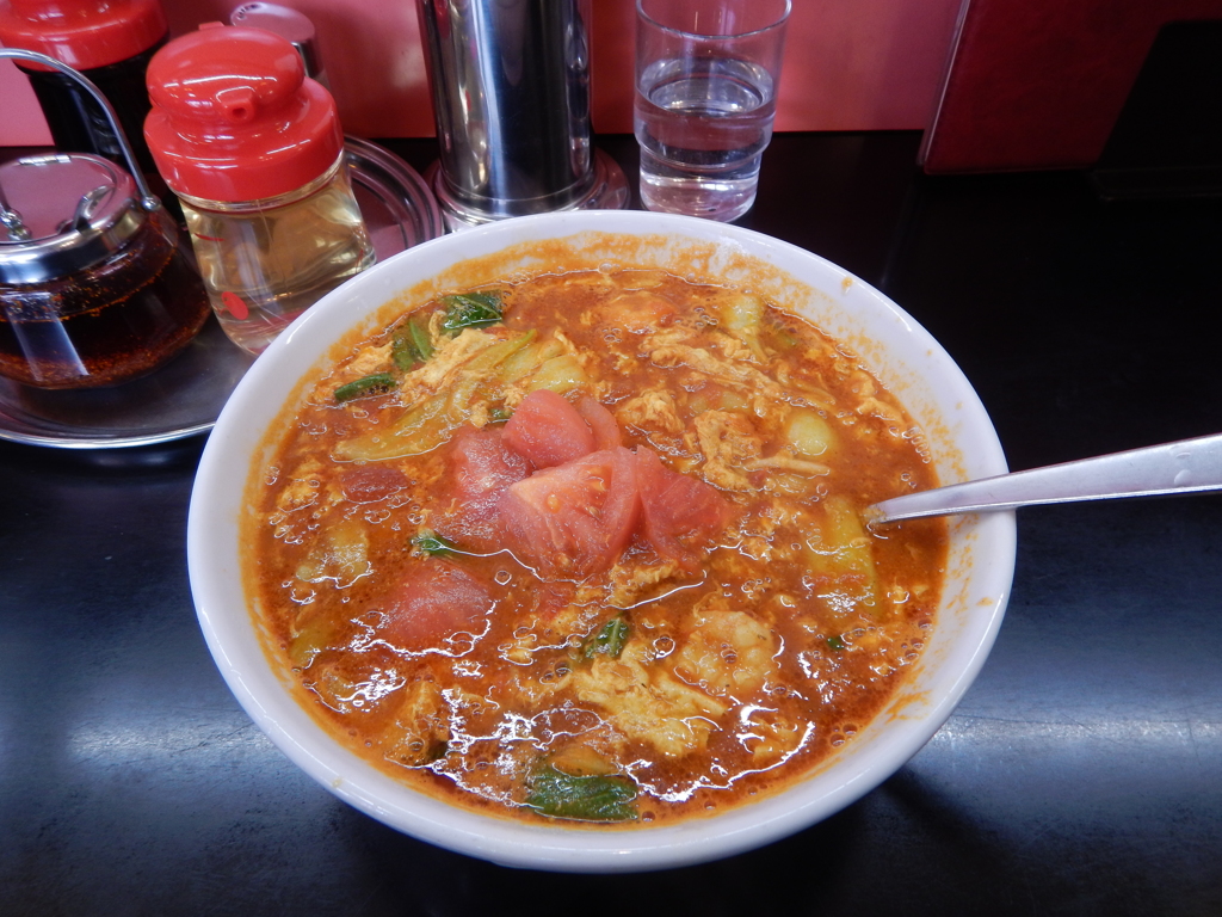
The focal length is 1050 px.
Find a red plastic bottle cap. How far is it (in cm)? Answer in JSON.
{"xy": [238, 115], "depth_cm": 29.9}
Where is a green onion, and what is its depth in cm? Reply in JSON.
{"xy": [580, 797], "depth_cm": 24.3}
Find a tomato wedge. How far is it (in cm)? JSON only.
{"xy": [573, 515], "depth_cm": 28.0}
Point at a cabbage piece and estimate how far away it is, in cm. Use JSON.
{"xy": [436, 410], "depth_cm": 32.3}
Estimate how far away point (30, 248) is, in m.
0.31
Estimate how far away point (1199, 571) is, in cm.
32.8
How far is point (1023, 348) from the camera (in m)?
0.39
